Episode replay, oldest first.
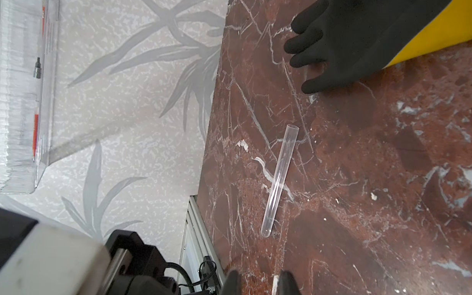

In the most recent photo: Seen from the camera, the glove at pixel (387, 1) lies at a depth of 186 mm.
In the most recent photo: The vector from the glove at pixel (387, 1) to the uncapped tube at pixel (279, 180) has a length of 215 mm.
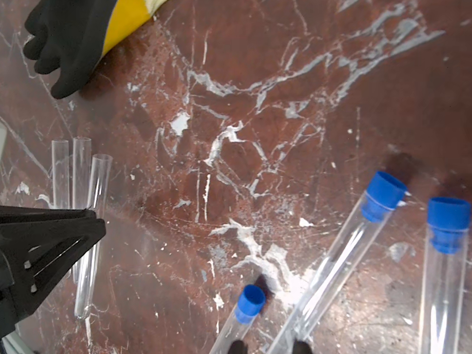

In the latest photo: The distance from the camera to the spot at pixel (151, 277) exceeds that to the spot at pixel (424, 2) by 159 mm.
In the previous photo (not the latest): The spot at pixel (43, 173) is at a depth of 630 mm.
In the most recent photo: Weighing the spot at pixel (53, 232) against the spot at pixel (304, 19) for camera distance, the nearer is the spot at pixel (304, 19).
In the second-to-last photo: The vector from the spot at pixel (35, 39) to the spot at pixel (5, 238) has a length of 501 mm.
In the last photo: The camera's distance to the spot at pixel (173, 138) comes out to 249 mm.
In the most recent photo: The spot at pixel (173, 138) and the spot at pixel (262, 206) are 91 mm apart.
